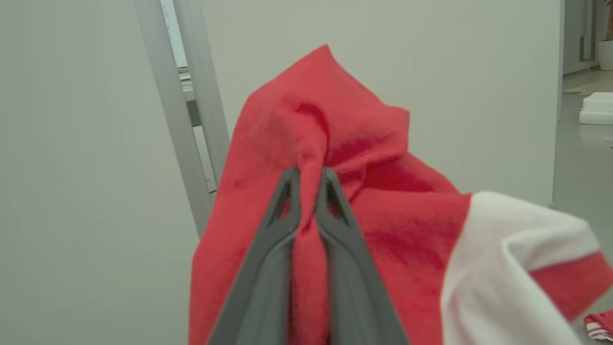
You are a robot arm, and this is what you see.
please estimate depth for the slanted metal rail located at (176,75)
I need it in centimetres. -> 47.0 centimetres.
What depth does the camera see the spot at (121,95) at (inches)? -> 17.3 inches.
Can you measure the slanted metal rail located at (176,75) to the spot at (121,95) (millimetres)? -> 80 millimetres.
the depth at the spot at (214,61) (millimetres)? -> 491 millimetres.
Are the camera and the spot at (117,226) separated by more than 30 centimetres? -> Yes.
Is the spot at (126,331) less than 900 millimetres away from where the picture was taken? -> Yes.
